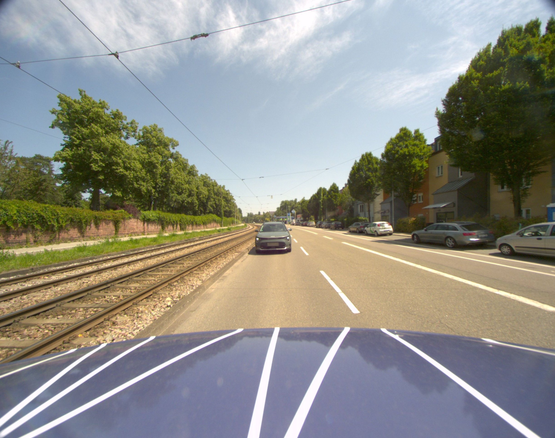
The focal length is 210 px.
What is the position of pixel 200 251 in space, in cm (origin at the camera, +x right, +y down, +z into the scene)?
(-475, 199, 1277)

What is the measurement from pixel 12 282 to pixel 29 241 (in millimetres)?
9319

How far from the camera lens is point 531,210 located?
14864 millimetres

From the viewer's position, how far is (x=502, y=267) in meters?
7.40

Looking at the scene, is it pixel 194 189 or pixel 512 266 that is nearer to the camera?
pixel 512 266

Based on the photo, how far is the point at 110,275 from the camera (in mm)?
7093

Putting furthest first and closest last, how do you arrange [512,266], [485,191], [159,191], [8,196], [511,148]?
[159,191] > [8,196] > [485,191] > [511,148] > [512,266]

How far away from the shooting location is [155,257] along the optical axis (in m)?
9.81

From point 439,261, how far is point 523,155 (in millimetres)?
10163

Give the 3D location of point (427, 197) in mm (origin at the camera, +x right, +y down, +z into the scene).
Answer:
(18416, -2565, 25616)

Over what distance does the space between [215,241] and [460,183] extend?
23012mm

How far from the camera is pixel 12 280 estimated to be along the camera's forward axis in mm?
6329

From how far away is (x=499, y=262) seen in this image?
27.9 ft

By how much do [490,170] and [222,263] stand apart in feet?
60.4

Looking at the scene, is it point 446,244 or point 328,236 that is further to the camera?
point 328,236

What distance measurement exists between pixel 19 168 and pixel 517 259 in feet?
119

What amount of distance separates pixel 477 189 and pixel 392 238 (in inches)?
318

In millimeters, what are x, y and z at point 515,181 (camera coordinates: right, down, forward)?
(15346, -2401, 13426)

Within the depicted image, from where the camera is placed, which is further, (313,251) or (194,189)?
(194,189)

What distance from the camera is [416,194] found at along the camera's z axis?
24.0m

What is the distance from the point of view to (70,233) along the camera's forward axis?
1515cm

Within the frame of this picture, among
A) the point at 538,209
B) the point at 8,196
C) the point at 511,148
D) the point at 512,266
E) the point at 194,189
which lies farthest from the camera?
the point at 194,189

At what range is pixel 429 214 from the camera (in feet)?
82.8
